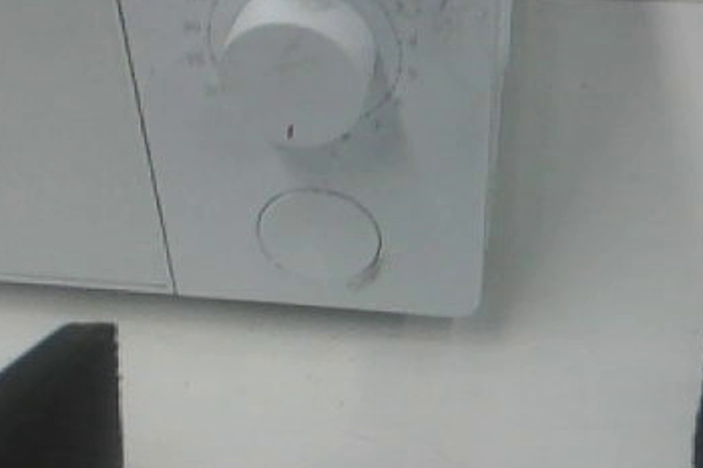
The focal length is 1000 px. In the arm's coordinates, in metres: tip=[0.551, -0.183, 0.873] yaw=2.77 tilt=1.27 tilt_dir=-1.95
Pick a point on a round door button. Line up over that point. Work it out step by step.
Round door button: pixel (320, 234)
Spot straight below the gripper: below the picture
Gap right in the picture ≈ -0.020 m
Gap up in the picture ≈ 0.133 m
Picture right, in the arm's axes = (cos(yaw), sin(yaw)) = (cos(2.77), sin(2.77)) = (-0.932, 0.363)
Picture up, in the arm's axes = (-sin(yaw), cos(yaw)) = (-0.363, -0.932)
Move = gap right * picture right + gap up * picture up = -0.020 * (-0.932, 0.363) + 0.133 * (-0.363, -0.932) = (-0.030, -0.131) m
New position = tip + move = (0.551, -0.183) + (-0.030, -0.131) = (0.521, -0.314) m
Distance to move = sqrt((-0.030)^2 + (-0.131)^2) = 0.134 m
Lined up before the move (within 0.02 m)? 0.134 >= 0.02, so no
